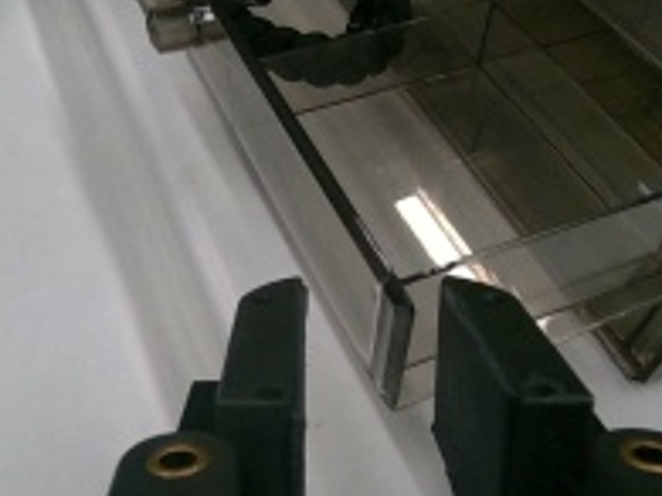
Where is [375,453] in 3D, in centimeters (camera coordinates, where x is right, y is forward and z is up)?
(0.9, 15.5, -4.4)

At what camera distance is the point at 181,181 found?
0.665 ft

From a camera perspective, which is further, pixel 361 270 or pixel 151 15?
pixel 151 15

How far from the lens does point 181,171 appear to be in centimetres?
20.5

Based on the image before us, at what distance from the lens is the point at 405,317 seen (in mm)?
91

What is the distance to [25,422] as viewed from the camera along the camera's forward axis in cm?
15.0

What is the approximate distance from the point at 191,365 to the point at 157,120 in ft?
0.280

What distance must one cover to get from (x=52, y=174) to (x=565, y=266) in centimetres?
13.9

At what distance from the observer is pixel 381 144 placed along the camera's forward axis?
0.725 feet

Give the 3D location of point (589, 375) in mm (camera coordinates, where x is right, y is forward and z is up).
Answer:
(61, 175, -30)

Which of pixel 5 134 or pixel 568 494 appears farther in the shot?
pixel 5 134

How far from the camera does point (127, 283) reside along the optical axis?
17.7 centimetres

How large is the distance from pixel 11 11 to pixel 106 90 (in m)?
0.053

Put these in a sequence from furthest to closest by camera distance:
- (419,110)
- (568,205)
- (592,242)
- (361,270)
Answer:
(419,110) > (568,205) > (592,242) > (361,270)

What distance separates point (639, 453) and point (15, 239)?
0.157 meters

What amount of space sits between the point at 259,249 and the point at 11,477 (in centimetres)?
7.9

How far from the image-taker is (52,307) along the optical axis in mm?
170

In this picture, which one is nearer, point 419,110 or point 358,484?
point 358,484

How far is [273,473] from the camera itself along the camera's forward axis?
0.235 ft

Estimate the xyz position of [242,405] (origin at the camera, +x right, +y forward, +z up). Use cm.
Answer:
(-0.9, 7.2, -1.6)

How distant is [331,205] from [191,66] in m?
0.153

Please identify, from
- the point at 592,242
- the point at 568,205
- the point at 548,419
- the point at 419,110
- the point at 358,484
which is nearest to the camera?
the point at 548,419

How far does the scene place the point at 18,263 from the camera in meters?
0.178
